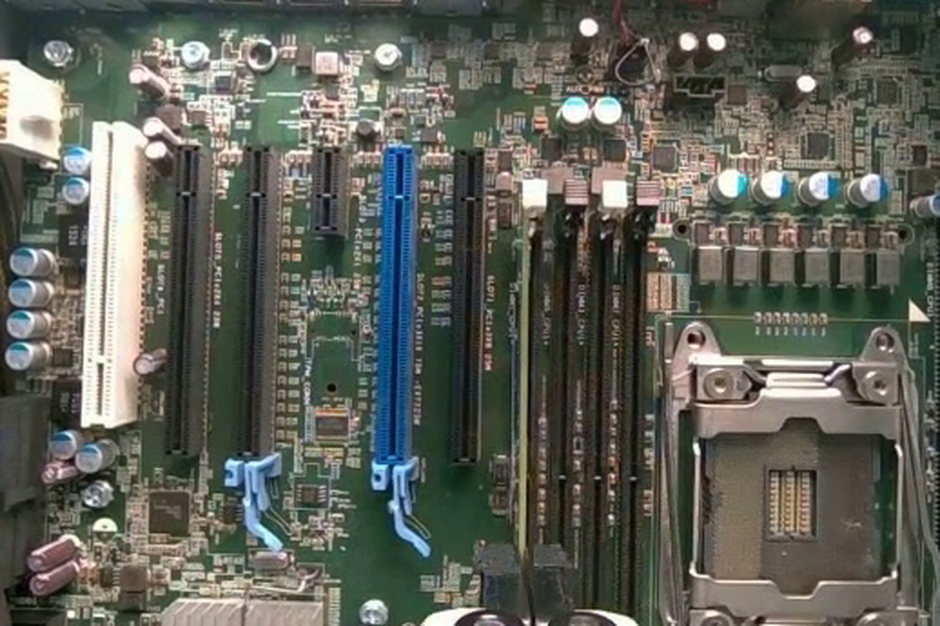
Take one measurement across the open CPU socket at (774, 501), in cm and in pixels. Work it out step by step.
Actual size ~ 6.7 cm
Edges: (692, 501), (915, 501)
Apparent size = 915 - 692 = 223 px
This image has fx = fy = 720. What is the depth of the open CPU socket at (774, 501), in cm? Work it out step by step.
Depth = focal length * actual size / apparent size = 720 * 6.7 / 223 = 21.6 cm
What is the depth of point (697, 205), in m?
0.212
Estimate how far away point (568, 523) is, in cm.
20.7
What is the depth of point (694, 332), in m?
0.210
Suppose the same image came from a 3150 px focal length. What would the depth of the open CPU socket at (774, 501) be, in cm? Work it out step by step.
Depth = focal length * actual size / apparent size = 3150 * 6.7 / 223 = 94.6 cm
